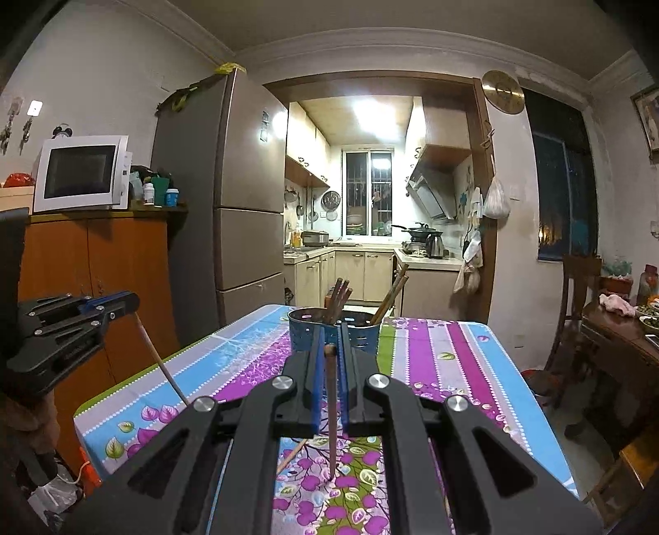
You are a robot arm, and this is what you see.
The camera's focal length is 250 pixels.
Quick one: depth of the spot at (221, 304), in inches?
About 39.8 in.

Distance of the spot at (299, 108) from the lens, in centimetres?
About 217.5 cm.

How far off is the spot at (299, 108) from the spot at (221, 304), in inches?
About 85.1 in.

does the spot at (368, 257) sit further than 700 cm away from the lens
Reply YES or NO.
NO.

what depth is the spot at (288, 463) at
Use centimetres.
About 25.3 cm.

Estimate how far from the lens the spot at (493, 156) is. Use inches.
About 48.5 in.

